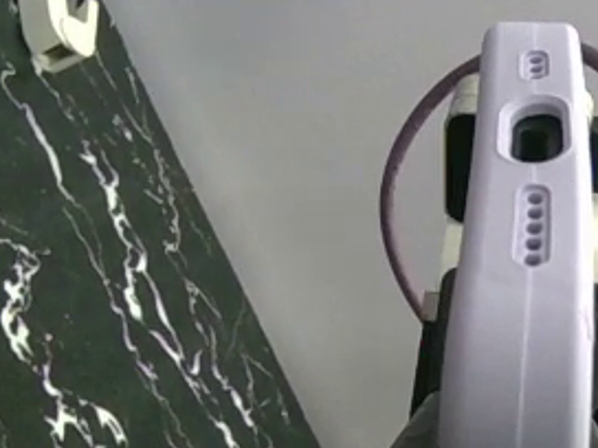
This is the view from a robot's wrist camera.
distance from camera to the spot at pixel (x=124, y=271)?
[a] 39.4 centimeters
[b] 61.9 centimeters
b
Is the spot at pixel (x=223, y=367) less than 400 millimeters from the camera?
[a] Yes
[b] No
b
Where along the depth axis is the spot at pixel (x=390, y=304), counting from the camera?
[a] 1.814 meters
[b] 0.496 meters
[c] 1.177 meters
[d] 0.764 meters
d
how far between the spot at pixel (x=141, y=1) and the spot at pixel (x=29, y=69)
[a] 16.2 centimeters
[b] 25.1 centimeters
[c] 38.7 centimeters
a
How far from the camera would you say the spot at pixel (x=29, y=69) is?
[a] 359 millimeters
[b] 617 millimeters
b
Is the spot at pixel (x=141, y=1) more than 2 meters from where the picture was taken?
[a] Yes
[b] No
b
